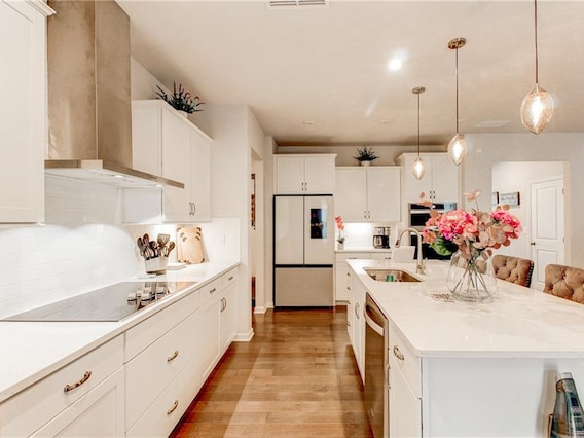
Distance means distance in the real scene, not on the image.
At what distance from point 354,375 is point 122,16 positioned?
3.18 metres

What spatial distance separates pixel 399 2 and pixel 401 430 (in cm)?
232

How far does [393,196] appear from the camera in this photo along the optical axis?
210 inches

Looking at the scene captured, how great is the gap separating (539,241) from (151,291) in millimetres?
6667

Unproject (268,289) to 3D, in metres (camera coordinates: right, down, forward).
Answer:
(-0.35, 1.09, 5.03)

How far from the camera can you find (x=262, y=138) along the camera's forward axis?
4.83 metres

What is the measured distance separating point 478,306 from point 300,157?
3870 millimetres

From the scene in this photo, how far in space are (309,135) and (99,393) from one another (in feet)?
14.5

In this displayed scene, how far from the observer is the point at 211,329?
9.09ft

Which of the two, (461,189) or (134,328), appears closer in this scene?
(134,328)

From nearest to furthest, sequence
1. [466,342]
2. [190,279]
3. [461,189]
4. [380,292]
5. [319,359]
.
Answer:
[466,342] → [380,292] → [190,279] → [319,359] → [461,189]

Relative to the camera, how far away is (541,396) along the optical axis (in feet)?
3.83

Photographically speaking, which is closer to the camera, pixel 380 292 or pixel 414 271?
pixel 380 292

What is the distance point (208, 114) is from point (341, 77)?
1615 millimetres

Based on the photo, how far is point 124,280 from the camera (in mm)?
2532

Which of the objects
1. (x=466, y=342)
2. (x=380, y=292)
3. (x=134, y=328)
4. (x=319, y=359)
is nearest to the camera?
(x=466, y=342)

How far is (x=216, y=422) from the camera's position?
7.28 feet

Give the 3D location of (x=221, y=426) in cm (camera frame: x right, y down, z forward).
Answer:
(-47, 138, 217)

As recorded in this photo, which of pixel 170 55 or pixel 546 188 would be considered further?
pixel 546 188

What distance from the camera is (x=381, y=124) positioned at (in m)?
4.51

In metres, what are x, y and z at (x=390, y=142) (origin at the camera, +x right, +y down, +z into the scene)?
(1.73, -1.34, 5.57)

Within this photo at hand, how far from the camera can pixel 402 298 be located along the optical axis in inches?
72.3

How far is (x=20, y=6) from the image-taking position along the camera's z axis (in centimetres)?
136
